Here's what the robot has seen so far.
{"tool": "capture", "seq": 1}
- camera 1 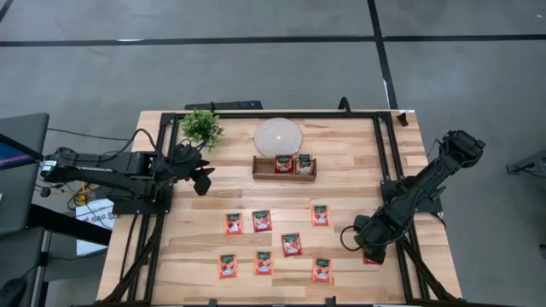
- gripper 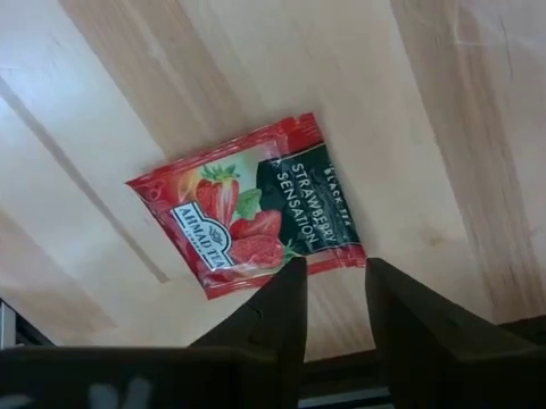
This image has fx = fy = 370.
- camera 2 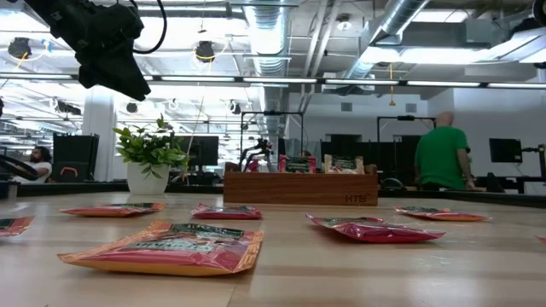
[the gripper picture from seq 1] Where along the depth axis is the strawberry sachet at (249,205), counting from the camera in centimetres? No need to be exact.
14
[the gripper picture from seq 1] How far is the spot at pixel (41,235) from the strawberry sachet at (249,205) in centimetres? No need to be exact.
10
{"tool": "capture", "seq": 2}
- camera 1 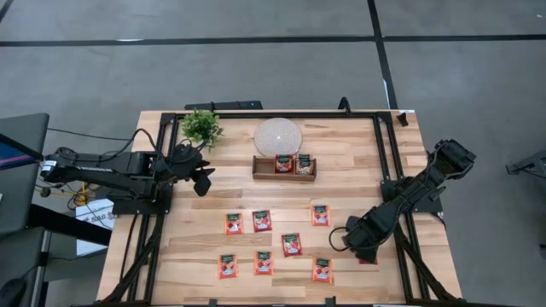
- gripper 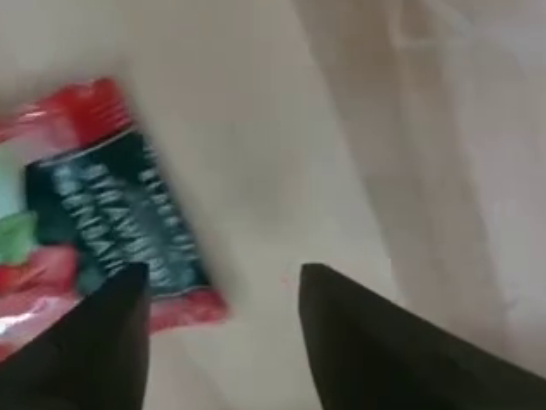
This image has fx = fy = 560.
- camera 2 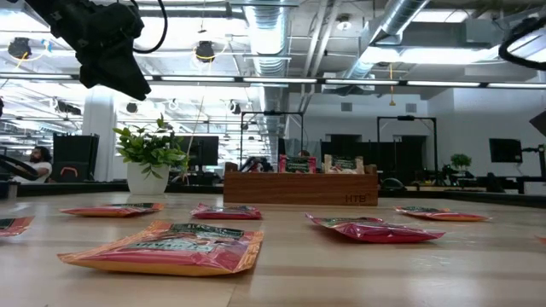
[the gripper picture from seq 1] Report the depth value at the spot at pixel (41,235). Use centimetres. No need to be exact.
18
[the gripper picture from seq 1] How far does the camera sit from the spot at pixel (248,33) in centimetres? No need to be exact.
11
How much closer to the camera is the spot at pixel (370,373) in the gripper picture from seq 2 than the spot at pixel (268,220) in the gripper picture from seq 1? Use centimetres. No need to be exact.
6
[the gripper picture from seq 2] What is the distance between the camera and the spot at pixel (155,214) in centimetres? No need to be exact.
11
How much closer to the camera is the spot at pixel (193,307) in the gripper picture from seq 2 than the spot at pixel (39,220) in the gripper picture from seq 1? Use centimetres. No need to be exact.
4
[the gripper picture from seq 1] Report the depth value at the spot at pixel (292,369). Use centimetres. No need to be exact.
7
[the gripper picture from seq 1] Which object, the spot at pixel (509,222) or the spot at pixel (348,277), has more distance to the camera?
spot at pixel (348,277)
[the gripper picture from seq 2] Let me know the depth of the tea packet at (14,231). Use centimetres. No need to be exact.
11
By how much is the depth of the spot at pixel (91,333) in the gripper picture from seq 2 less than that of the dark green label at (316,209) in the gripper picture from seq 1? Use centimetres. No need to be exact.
6
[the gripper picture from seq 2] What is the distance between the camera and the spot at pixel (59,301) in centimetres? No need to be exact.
13
